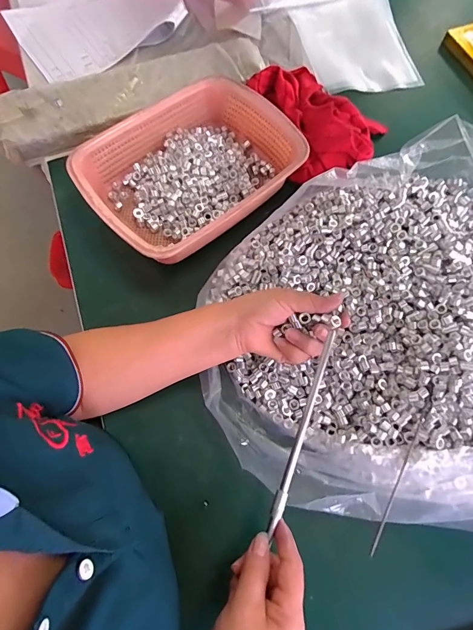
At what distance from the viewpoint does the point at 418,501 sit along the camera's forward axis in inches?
14.69

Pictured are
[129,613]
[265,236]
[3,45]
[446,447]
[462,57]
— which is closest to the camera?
[129,613]

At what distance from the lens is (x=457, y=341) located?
42.0 centimetres

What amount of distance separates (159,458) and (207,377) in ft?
0.384

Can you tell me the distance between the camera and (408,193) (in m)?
0.504

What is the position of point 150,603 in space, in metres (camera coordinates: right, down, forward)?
(-0.063, 0.212, 0.268)

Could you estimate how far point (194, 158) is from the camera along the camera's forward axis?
1.734 ft

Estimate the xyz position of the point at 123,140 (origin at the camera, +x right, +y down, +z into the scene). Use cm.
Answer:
(-16.2, -24.9, 52.1)

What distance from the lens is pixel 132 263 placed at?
1.789 ft

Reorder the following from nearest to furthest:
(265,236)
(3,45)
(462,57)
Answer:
(265,236) → (462,57) → (3,45)

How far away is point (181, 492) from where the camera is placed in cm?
43.1

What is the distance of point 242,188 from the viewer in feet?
1.781

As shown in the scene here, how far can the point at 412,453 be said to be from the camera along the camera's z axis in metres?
0.391

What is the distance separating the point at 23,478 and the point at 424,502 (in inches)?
14.35

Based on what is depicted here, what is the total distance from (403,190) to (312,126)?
0.610ft

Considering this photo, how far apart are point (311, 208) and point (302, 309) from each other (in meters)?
0.197

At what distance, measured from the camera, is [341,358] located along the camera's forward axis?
44.3cm

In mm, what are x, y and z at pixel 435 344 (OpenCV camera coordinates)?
(233, 35, 428)

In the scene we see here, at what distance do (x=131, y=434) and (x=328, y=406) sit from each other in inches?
9.35

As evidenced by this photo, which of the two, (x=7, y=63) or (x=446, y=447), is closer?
(x=446, y=447)

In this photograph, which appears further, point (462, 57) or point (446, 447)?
point (462, 57)

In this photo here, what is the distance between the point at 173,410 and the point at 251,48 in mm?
624
